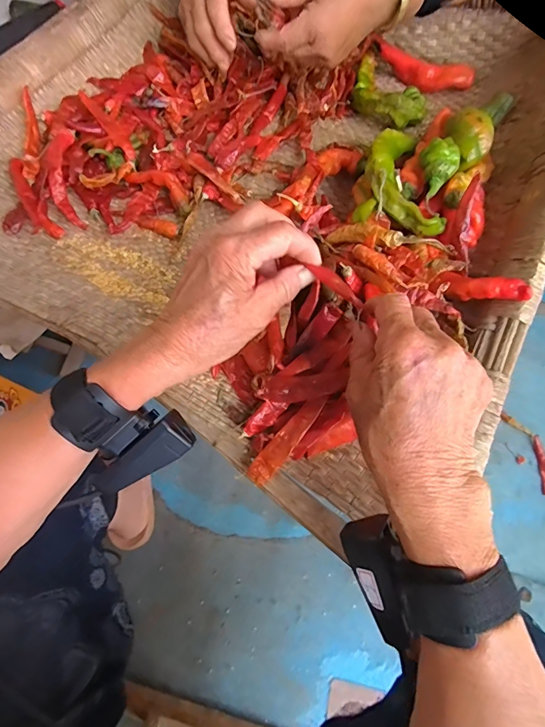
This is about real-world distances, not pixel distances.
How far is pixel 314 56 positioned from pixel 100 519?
19.91 inches

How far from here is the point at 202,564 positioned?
0.677 m

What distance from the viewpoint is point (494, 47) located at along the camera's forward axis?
0.499 m

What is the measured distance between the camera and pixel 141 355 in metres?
0.248

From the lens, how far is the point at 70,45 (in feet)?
1.570

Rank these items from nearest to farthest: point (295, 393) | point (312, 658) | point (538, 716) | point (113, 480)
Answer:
point (538, 716) < point (113, 480) < point (295, 393) < point (312, 658)

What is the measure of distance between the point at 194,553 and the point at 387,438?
0.577 m

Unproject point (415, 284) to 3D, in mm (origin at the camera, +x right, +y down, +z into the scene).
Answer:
(118, -65, 336)

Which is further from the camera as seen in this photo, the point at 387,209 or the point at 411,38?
the point at 411,38

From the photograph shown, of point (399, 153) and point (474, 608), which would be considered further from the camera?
point (399, 153)

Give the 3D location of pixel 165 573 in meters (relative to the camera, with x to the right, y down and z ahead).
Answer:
(-0.180, 0.353, 0.679)

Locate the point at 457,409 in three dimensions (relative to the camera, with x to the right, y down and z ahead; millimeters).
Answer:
(102, 25, 223)

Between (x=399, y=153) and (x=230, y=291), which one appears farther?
(x=399, y=153)

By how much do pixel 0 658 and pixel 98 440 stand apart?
179mm

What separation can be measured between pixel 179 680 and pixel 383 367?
2.131 feet

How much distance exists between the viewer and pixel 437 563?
20.1 centimetres

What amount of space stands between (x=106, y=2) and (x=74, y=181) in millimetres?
243

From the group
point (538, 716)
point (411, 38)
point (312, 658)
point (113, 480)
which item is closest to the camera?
point (538, 716)

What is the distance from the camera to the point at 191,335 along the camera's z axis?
24.6cm

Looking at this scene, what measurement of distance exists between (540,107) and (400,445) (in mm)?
414

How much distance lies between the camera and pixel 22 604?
0.288 m

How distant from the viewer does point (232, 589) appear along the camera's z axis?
663mm

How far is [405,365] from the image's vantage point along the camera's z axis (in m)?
0.218
